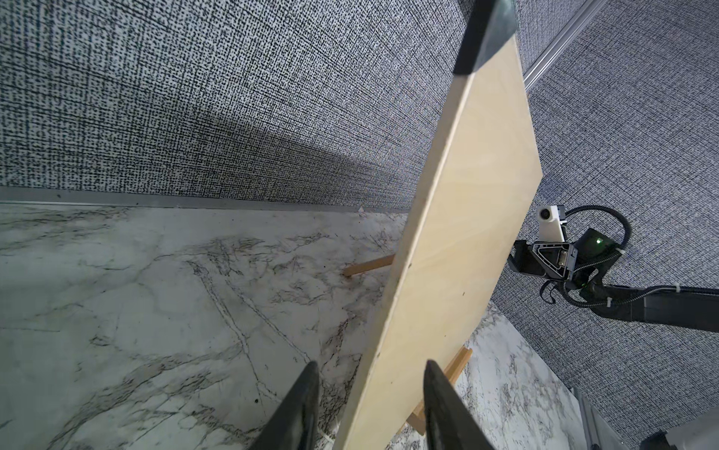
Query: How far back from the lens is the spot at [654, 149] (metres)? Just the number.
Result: 0.638
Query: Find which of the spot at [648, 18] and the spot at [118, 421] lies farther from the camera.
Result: spot at [648, 18]
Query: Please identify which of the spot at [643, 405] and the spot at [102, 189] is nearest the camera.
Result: spot at [102, 189]
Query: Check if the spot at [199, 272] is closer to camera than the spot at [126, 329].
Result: nope
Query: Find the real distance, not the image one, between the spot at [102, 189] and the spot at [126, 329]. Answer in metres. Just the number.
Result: 0.184
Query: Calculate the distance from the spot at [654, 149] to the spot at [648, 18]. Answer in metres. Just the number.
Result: 0.306
